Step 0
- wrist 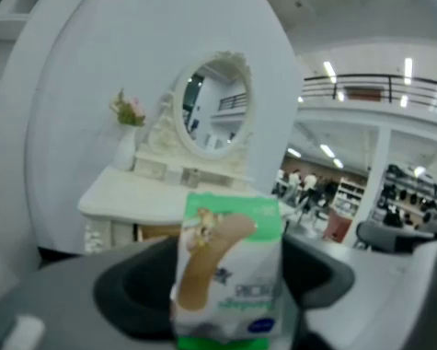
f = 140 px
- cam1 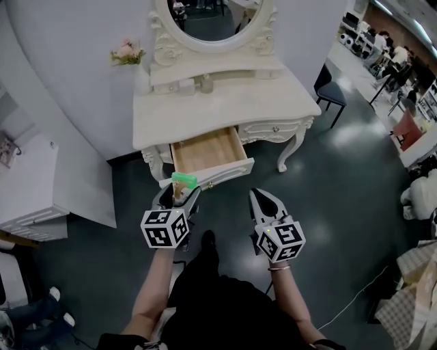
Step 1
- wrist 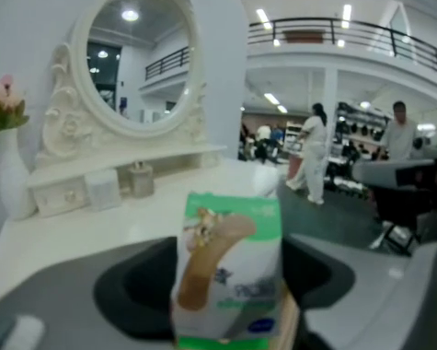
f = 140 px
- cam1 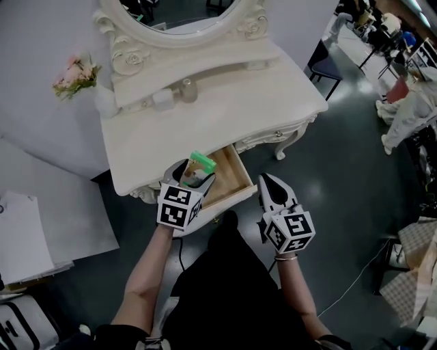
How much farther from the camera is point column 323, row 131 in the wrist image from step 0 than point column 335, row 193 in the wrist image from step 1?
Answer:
1.09 m
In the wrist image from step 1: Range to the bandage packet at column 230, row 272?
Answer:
Approx. 0.09 m
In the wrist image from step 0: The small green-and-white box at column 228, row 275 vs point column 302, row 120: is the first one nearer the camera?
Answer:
Yes
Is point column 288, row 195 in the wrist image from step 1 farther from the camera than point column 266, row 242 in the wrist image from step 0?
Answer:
Yes
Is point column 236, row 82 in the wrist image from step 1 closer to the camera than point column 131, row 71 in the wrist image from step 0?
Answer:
No
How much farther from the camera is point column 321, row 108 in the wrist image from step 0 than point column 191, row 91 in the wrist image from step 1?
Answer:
1.85 m
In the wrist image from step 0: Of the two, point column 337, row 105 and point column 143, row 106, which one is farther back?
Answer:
Point column 337, row 105
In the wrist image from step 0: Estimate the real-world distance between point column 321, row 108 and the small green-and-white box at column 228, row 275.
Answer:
Approx. 3.61 m
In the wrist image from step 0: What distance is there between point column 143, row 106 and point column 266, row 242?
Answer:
Approx. 0.76 m
